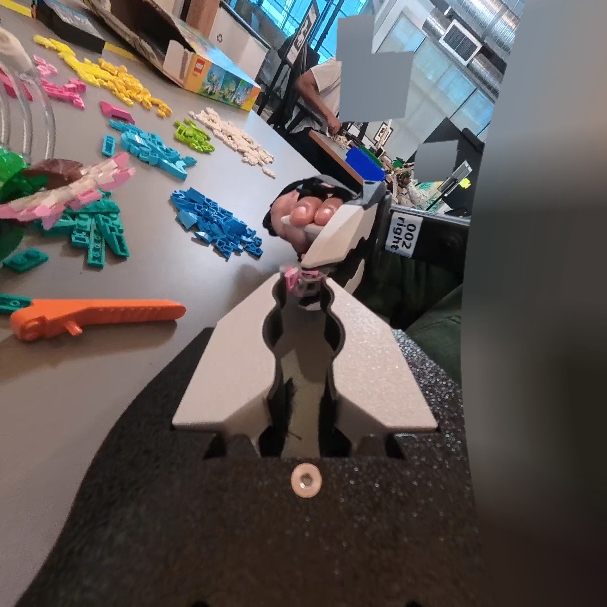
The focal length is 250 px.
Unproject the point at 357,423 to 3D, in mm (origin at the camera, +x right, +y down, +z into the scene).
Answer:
(14, 32, 68)

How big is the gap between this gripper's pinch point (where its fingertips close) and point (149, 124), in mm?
319

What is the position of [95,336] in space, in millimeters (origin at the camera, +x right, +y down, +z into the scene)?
(-109, 17, 133)

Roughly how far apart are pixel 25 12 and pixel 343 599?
57.3 centimetres

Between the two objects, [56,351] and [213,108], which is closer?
[56,351]

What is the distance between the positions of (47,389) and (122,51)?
56.3 cm

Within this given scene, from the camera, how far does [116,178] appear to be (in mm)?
121

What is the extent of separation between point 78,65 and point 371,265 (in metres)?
0.395

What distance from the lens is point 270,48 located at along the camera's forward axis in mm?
3613

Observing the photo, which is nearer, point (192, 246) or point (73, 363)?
point (73, 363)

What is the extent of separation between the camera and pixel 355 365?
79mm

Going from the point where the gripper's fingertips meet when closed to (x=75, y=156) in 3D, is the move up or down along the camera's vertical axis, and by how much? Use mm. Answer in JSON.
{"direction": "up", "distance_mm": 103}

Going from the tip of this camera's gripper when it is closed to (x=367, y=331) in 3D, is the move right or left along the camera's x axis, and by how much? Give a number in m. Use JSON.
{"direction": "right", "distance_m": 0.023}

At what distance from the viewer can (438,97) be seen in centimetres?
493.9

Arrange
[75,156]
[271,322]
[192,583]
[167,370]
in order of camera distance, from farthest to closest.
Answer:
[75,156]
[271,322]
[167,370]
[192,583]

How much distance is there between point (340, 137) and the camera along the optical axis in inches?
82.03

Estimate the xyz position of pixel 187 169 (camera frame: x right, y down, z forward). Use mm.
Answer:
(-136, -156, 298)

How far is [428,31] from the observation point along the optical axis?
14.432 ft

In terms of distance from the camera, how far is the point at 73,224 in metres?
0.157

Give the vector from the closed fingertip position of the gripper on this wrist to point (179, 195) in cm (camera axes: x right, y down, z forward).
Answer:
(-12.2, -9.0, 9.7)

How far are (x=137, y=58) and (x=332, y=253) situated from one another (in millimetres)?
564

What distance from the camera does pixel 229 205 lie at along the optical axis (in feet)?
1.004

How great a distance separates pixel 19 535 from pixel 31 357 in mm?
66

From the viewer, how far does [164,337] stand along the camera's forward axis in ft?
0.508

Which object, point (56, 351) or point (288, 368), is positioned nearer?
point (56, 351)

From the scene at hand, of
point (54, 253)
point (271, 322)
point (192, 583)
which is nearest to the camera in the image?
point (192, 583)

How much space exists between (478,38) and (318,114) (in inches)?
181.02
